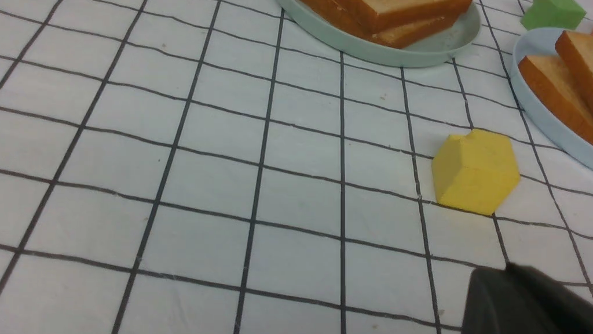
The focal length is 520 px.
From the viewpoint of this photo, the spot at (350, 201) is 27.7 cm away.
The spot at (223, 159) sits 27.2 cm from the camera.
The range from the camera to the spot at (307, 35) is 38.8 cm.
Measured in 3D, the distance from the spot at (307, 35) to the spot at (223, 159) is 15.6 cm.
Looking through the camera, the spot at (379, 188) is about 29.2 cm away.
